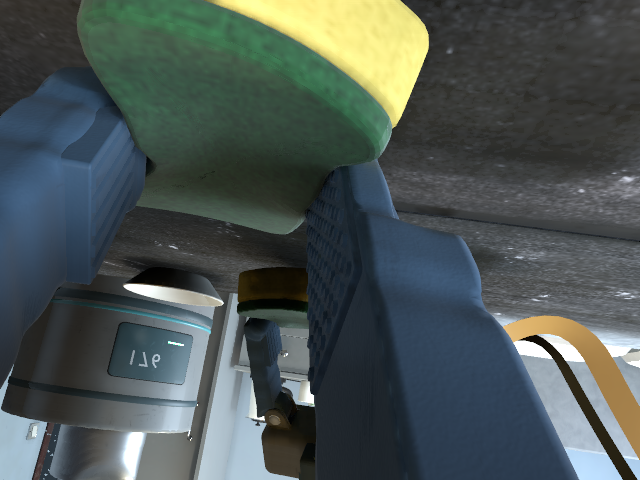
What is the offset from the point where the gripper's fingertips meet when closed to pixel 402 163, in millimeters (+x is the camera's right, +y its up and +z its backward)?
(38, 14, -86)

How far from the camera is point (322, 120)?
0.314ft

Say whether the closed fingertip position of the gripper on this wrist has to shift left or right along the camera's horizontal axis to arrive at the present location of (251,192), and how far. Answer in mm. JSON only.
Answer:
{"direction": "left", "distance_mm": 18}

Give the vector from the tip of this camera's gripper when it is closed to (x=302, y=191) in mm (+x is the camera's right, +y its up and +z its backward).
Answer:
(-3, -9, 17)

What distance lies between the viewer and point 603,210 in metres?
0.247

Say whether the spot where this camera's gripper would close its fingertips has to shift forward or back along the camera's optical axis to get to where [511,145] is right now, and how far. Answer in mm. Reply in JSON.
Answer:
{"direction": "forward", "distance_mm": 58}

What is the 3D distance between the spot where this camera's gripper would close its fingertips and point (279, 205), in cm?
1.5

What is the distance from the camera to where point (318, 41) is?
0.300 feet

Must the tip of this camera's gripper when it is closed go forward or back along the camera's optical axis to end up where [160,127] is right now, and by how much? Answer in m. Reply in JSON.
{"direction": "back", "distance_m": 0.034}

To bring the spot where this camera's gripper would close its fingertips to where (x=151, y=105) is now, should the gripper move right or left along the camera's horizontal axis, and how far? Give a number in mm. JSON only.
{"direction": "left", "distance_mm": 32}

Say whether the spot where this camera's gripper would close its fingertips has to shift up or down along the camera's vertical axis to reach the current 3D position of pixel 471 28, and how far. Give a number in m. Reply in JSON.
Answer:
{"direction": "up", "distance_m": 0.039}

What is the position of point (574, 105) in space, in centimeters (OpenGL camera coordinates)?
(8.5, 4.5, -17.0)

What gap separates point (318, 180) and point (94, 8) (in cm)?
5.6

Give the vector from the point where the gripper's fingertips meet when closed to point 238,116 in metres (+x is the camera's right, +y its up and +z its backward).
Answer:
(-0.016, 0.004, 0.040)

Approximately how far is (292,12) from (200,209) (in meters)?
0.088

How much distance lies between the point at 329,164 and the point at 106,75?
45mm

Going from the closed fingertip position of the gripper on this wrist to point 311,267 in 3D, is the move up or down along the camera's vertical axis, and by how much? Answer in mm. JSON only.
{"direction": "down", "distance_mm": 27}

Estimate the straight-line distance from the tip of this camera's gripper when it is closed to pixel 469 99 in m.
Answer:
0.067

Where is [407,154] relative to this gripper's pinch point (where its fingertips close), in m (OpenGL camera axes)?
(0.039, 0.016, -0.077)

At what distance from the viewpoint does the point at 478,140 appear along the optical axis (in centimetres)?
20.1
